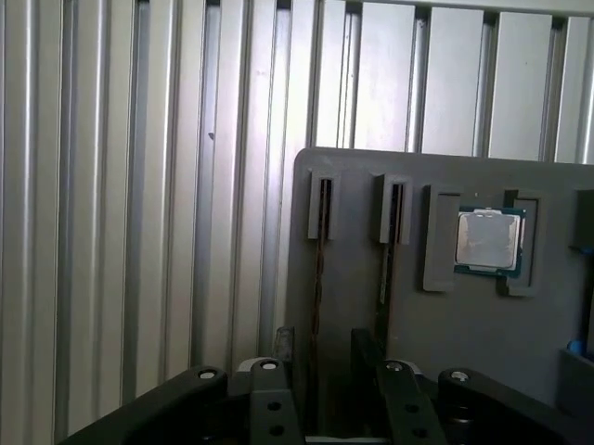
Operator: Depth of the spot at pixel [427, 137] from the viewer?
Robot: 0.207 meters
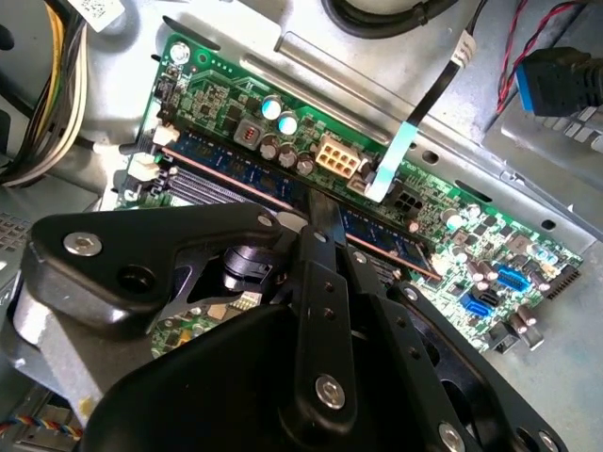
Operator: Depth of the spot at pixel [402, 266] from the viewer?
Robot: 0.197 meters
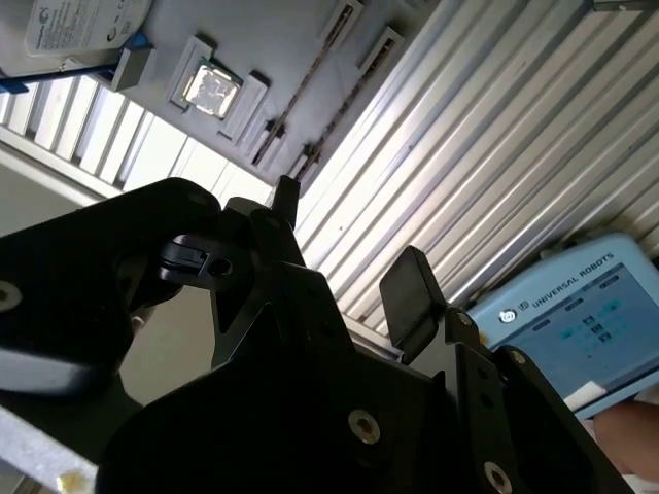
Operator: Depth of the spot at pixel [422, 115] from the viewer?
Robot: 0.334 meters
